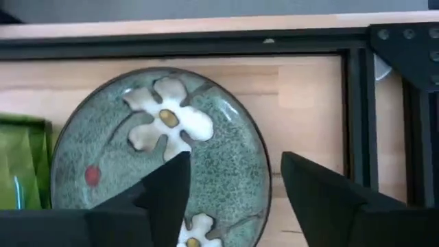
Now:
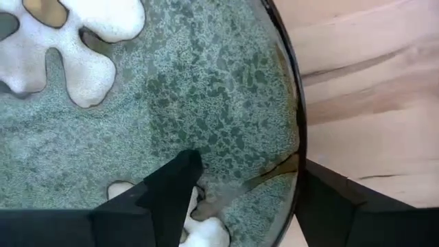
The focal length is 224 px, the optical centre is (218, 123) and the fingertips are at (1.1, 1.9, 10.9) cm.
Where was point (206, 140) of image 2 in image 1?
[225, 195]
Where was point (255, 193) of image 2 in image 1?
[243, 226]
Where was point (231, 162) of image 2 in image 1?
[234, 209]
